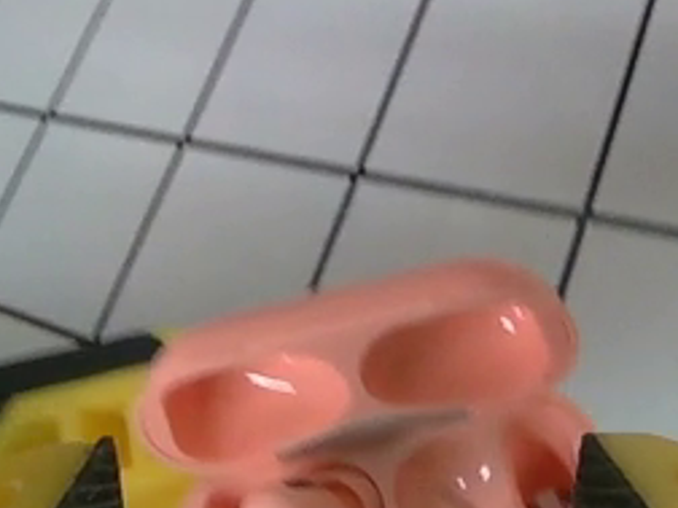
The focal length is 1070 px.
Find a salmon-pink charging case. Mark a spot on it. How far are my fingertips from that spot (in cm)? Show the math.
Where the fingertips would meet: pixel (345, 494), depth ≈ 9.3 cm
Salmon-pink charging case: pixel (404, 388), depth ≈ 14.6 cm
Ahead = object depth - fingertip depth = 14.6 - 9.3 = 5.3 cm
Right of the fingertips ≈ 0.9 cm
Down from the fingertips ≈ 0.5 cm
Straight-line distance = √(ahead² + right² + down²) = √(5.3² + 0.9² + 0.5²) = 5.4 cm
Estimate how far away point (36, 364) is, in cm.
16.9
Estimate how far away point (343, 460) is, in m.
0.143
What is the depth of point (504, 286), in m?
0.140
